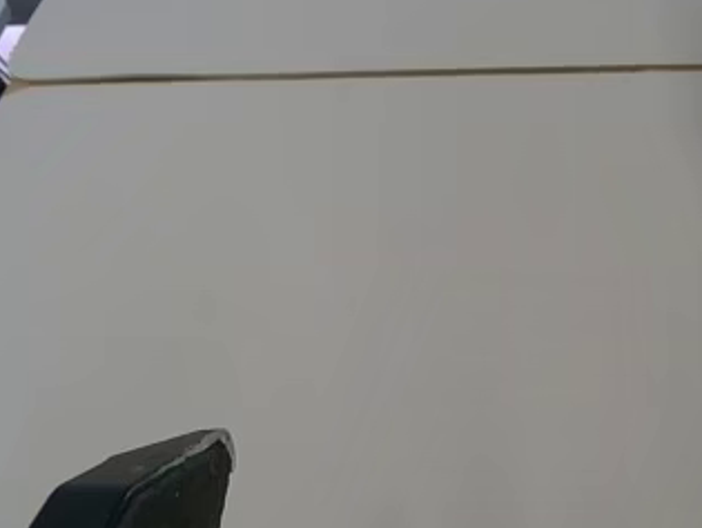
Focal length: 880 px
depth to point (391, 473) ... 19.6 centimetres
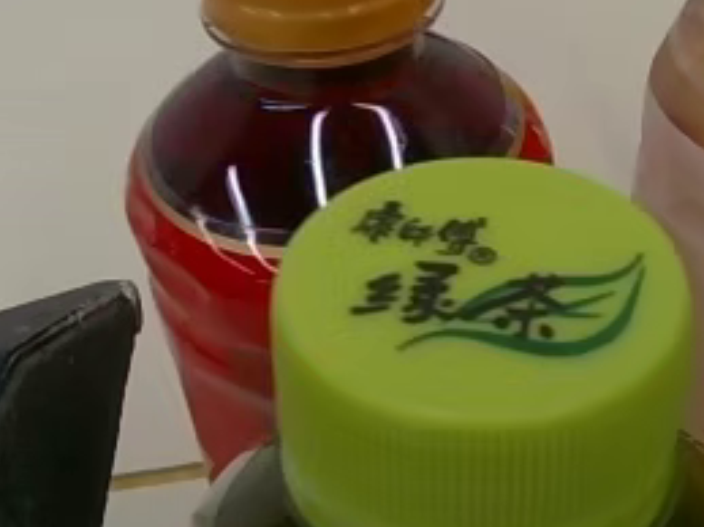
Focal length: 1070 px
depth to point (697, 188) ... 16.8 centimetres
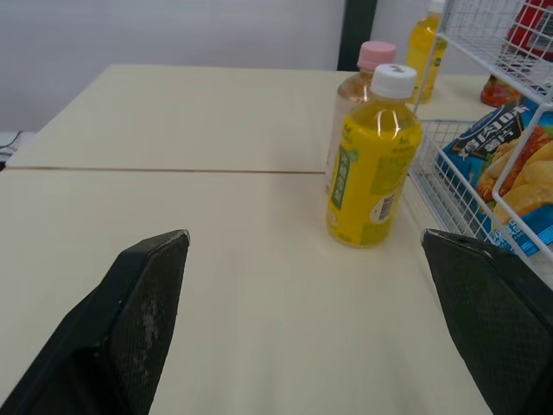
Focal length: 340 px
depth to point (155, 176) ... 39.4 centimetres
